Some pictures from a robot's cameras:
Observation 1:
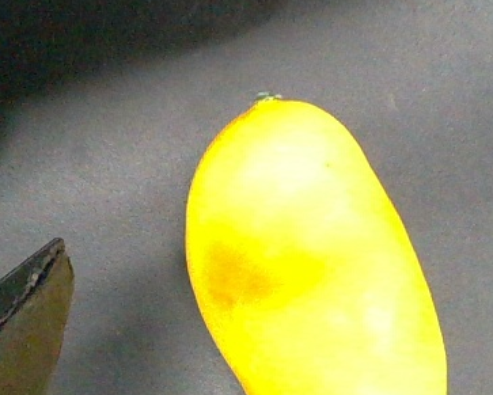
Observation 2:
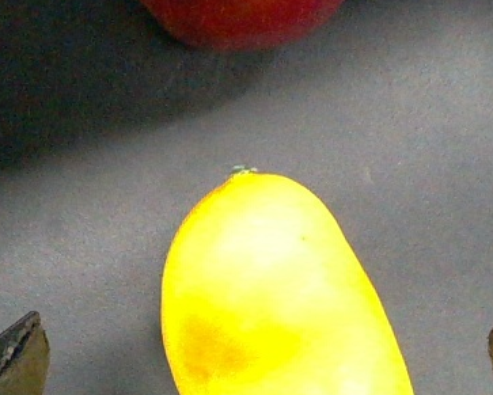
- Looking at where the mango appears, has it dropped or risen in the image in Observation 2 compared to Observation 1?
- Dropped
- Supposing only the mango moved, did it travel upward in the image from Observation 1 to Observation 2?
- No
